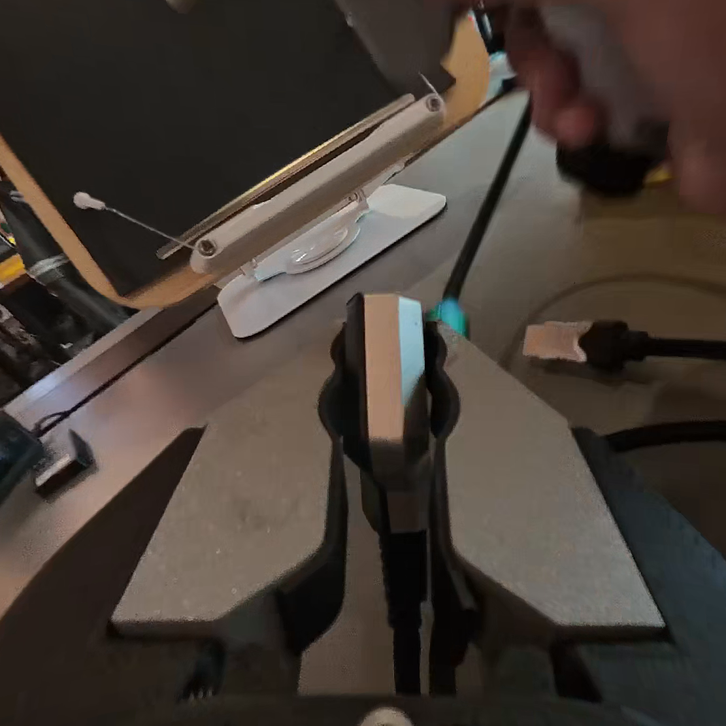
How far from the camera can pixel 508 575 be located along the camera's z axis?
0.068 meters

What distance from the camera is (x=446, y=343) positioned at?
0.119 m

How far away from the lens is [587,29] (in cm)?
14.1

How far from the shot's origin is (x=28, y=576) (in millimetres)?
332

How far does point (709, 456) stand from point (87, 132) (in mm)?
406

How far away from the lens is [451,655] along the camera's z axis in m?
0.165

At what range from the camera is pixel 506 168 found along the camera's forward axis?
1.460 ft

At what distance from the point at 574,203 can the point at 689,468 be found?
0.793 ft

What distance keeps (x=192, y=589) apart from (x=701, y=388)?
0.203 m

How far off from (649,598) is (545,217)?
34.3 cm

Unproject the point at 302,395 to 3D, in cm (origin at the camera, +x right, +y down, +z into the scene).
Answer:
(-1.1, 0.6, 10.3)

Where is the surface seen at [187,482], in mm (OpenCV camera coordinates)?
(-27, 19, 84)

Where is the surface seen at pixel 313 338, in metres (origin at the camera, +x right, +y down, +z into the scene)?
(-0.035, -0.018, 0.397)

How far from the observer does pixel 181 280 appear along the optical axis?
0.367 meters

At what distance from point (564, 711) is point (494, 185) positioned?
0.438 meters

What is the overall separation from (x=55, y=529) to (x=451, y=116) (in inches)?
15.90

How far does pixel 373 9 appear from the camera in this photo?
0.469 ft

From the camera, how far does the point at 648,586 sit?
0.066m
